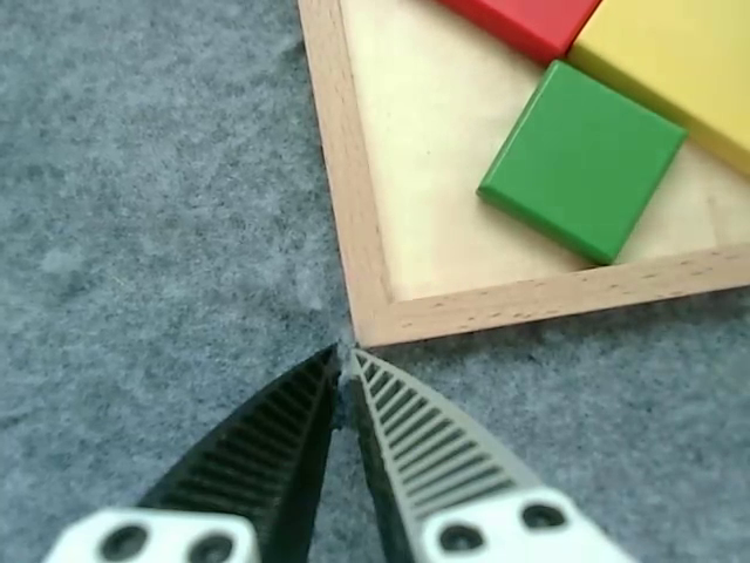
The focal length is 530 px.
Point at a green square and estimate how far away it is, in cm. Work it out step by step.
Location: (581, 163)
Endpoints: (542, 230), (620, 95)
Size in pixels = sqrt((620 - 542)^2 + (230 - 95)^2) = 156 px
Actual size: about 3.5 cm
Depth = focal length * actual size / size in pixels = 530 * 3.5 / 156 = 11.9 cm
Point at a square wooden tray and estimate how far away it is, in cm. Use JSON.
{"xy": [420, 94], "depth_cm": 13.1}
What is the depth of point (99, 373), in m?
0.135
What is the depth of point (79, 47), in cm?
14.1
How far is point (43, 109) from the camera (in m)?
0.140
